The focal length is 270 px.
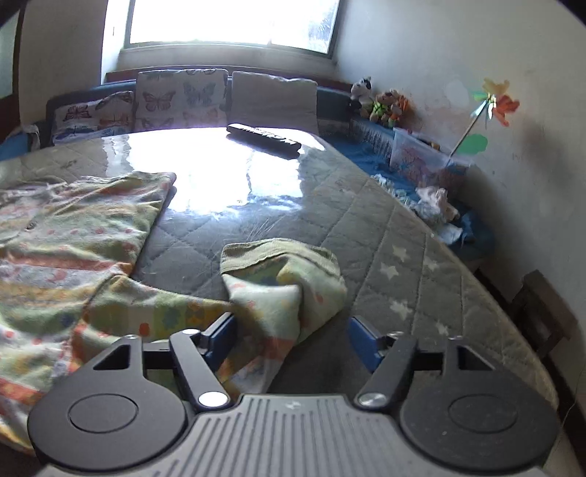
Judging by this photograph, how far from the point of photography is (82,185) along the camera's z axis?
27.7 centimetres

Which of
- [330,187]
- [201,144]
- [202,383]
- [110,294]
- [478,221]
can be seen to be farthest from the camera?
[478,221]

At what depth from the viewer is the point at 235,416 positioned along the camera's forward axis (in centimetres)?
5.0

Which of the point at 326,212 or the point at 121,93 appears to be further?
the point at 121,93

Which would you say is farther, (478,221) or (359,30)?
(359,30)

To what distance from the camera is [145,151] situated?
0.399m

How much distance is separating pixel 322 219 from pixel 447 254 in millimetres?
161

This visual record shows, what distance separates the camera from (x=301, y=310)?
0.163 meters

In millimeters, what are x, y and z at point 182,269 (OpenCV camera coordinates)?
(-89, 13, 207)

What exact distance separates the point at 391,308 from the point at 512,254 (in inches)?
51.88

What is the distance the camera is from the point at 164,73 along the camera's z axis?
1302 mm

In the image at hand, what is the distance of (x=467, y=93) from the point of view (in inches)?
43.93

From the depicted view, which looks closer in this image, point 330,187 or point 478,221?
point 330,187

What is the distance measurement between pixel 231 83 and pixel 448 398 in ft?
6.354

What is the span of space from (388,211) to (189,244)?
0.257 meters

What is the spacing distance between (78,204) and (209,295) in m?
0.216

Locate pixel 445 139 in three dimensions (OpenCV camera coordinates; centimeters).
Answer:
(92.8, -69.0, 136.0)

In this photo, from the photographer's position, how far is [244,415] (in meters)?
0.050

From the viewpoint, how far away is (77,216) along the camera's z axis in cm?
22.7

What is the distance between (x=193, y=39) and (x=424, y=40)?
2.004 meters

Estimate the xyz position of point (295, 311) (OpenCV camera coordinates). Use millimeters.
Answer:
(2, 33, 154)

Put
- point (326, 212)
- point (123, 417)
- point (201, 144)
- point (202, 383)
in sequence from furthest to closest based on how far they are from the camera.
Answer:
point (201, 144) > point (326, 212) > point (202, 383) > point (123, 417)

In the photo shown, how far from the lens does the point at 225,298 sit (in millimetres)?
191
